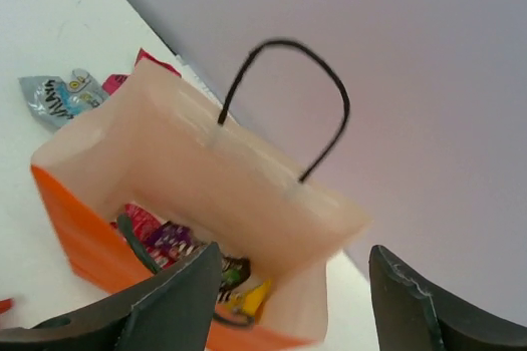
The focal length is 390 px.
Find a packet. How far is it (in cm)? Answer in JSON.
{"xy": [55, 101], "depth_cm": 48.8}
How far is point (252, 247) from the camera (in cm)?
45.1
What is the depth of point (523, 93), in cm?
33.2
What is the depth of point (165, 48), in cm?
60.8
